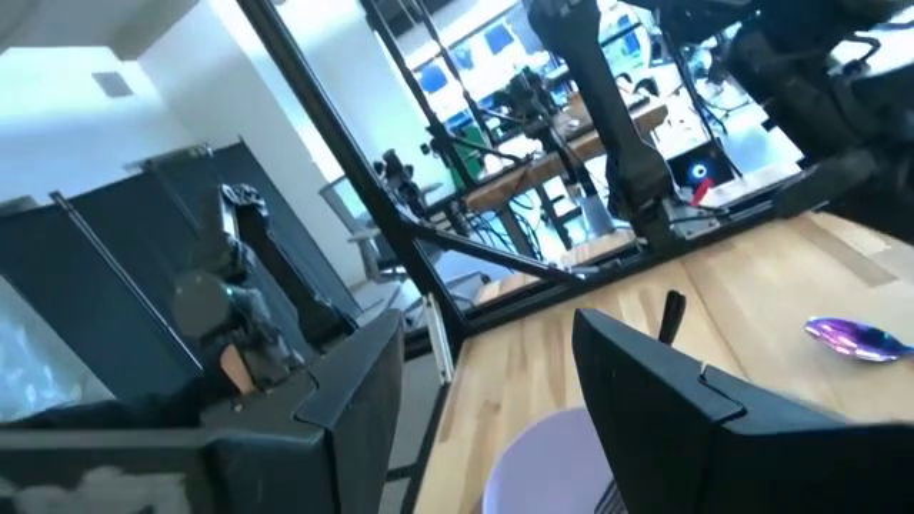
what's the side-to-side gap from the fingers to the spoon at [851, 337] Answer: right by 33.5 centimeters
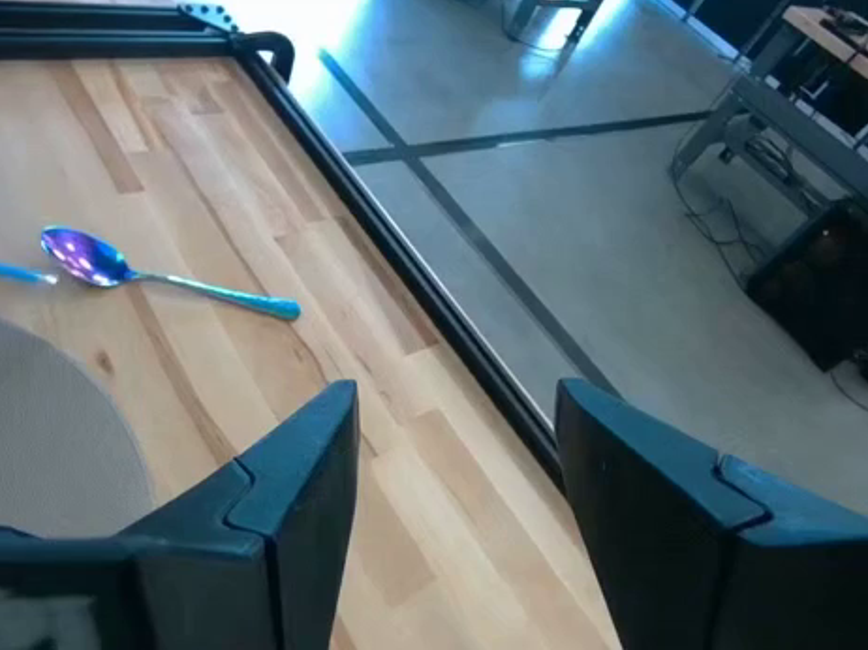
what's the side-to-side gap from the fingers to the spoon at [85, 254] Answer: left by 26.1 centimeters
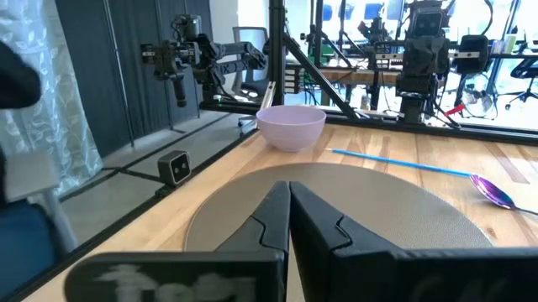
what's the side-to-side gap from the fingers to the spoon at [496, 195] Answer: right by 32.5 centimeters
